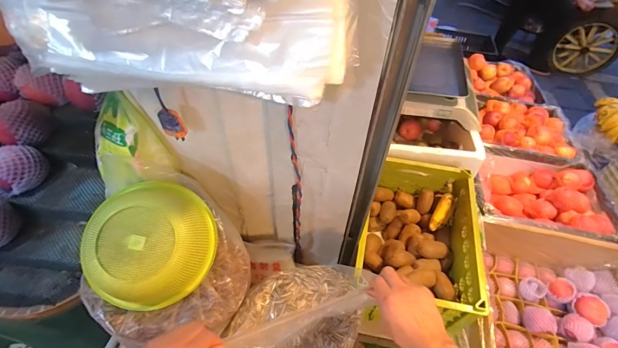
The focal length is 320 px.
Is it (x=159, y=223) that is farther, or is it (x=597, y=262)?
(x=597, y=262)

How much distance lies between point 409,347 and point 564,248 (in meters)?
0.93

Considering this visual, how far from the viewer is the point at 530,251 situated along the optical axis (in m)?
1.07

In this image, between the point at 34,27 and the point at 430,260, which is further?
the point at 430,260

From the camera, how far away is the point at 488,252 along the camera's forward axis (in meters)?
1.10

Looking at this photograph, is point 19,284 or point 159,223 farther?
point 19,284

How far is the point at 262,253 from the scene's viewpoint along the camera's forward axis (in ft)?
2.63

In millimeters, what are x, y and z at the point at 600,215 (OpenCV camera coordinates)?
(1079, 154, 1131)

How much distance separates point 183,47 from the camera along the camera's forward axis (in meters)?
0.31

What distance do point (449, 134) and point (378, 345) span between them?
0.81m

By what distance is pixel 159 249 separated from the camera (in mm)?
499

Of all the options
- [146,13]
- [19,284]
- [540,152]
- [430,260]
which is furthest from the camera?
[540,152]

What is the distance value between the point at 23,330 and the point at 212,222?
55.0cm

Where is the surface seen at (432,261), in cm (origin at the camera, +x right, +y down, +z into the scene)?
(33.1, 23.3, 83.3)

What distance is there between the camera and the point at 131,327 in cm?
52.1

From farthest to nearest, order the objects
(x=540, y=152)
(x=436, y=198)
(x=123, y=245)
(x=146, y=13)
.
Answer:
(x=540, y=152)
(x=436, y=198)
(x=123, y=245)
(x=146, y=13)

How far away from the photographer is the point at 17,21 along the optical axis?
0.35 meters

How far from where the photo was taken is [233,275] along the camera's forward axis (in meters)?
0.59

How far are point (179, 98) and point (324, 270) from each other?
0.44 metres

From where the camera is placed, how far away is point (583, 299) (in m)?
0.95

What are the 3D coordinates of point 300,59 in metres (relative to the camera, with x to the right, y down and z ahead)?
(-0.008, -0.105, 0.292)

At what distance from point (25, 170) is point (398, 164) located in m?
0.88

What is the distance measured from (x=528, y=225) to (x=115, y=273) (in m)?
1.14
